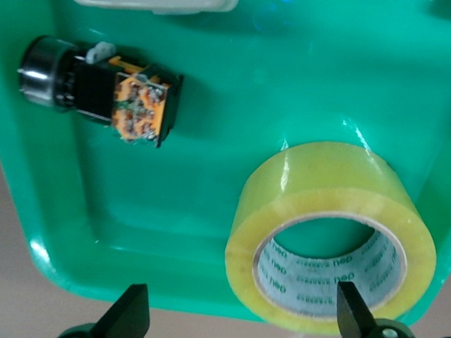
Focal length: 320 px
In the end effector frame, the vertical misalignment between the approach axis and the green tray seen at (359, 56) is 118 mm up.
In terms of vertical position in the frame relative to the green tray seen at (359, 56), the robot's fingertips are further down.
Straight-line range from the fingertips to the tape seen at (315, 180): 67 mm.
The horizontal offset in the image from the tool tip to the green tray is 58 mm right.
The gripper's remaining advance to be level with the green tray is 6 mm.
